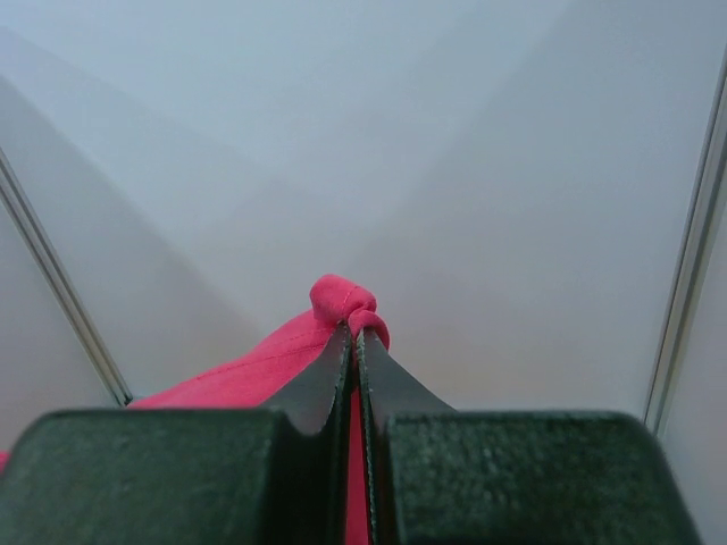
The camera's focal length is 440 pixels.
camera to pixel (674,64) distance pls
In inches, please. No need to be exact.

It's roughly 21 in from the lens.

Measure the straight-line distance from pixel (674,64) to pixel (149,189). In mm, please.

Best guess: 821 mm.

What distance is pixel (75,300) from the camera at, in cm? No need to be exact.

Estimated at 98 cm.

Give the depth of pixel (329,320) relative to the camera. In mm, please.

I'd say 151 mm.

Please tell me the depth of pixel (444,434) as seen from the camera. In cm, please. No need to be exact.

3 cm.

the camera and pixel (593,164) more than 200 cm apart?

No.

